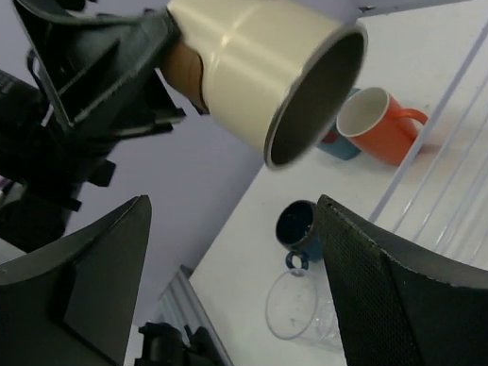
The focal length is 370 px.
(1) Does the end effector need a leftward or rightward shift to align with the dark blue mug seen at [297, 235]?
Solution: right
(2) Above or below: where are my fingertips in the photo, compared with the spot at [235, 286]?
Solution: above
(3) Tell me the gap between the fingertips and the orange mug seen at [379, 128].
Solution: approximately 37.2 cm
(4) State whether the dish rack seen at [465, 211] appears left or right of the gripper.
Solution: right
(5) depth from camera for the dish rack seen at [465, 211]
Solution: approximately 42.4 cm
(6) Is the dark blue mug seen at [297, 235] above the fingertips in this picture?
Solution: no
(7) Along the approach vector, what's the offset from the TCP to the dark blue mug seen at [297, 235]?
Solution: approximately 18.1 cm
